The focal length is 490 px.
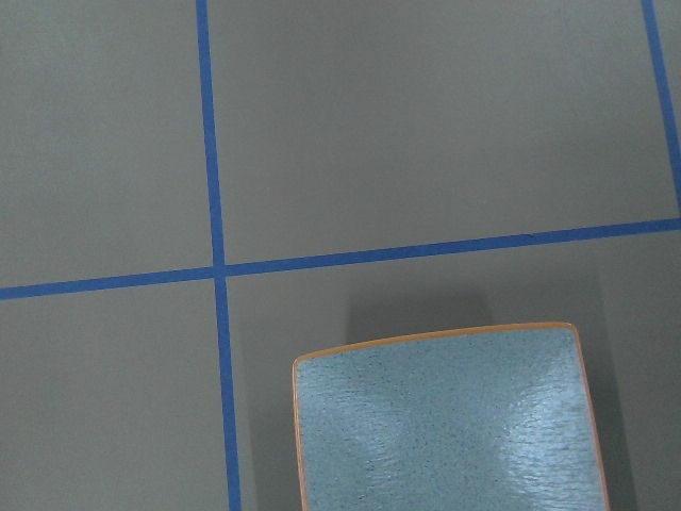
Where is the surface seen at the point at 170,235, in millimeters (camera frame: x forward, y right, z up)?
(437, -150, 19)

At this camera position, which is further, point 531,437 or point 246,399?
point 246,399

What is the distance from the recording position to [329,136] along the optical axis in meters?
0.44

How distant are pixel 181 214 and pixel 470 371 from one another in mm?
277

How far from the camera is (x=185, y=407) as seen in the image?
16.53 inches

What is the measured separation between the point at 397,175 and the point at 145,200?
0.23 meters

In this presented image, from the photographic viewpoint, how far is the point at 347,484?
1.133ft

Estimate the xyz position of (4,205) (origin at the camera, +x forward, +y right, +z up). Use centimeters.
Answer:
(44.5, -30.3, 4.7)

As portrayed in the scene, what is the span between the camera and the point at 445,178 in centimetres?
43.4

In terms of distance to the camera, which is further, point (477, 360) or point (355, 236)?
point (355, 236)

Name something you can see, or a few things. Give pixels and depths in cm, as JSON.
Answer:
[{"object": "plate", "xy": [447, 421], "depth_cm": 35.2}]

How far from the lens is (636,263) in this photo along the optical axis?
1.379 ft

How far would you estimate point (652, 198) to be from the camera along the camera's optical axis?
0.43 metres

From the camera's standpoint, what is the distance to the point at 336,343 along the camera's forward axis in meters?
0.42

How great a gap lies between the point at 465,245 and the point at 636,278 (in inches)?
5.78

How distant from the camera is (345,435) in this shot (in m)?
0.35

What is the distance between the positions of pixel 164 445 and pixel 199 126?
0.919 ft
